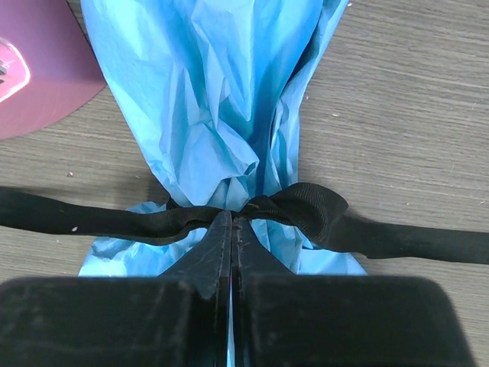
Query: left or right: gripper position relative to the pink metronome at (6, 69) in the image?
Result: right
Query: Given a maximum fingertip travel of 2 inches, is the blue paper wrap at (208, 61) within reach of the gripper? (Y/N)
Result: N.
